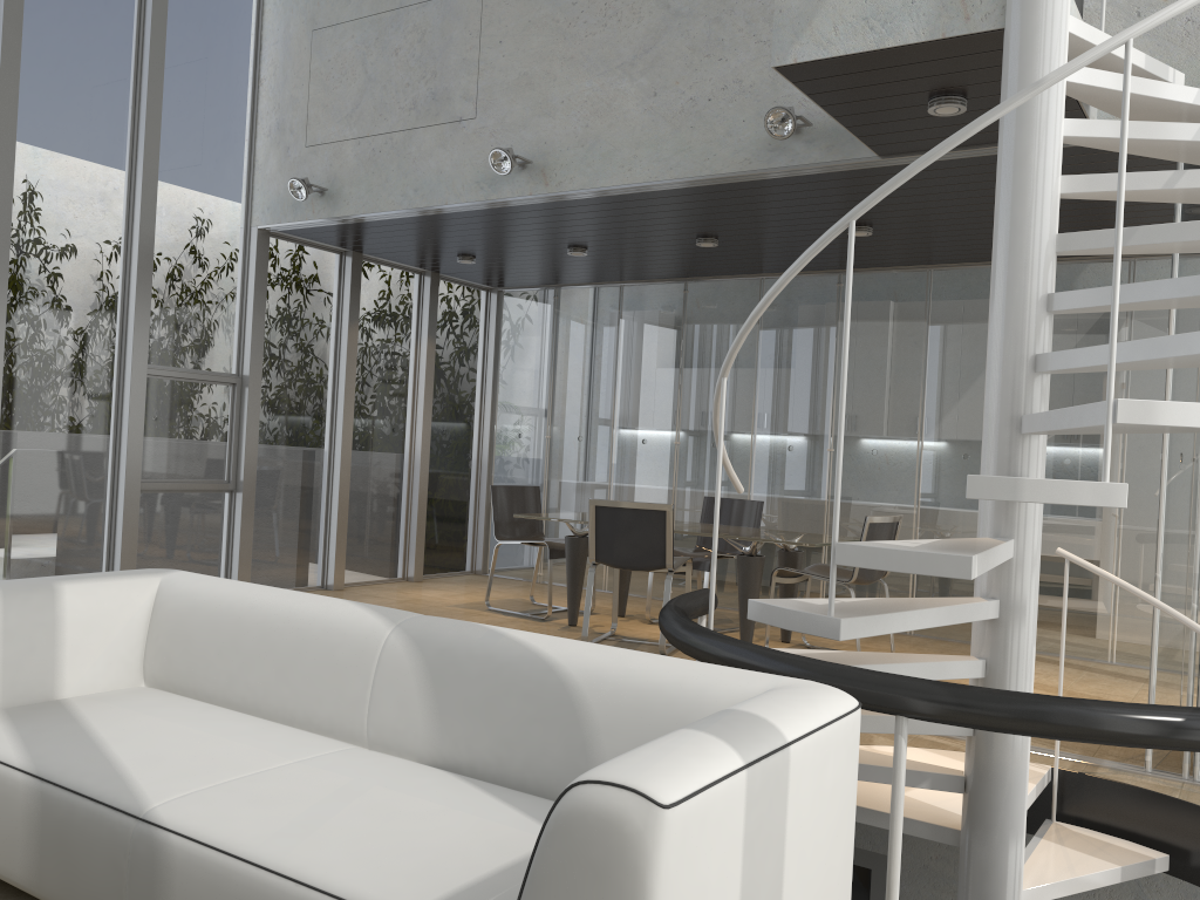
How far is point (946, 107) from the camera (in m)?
4.17
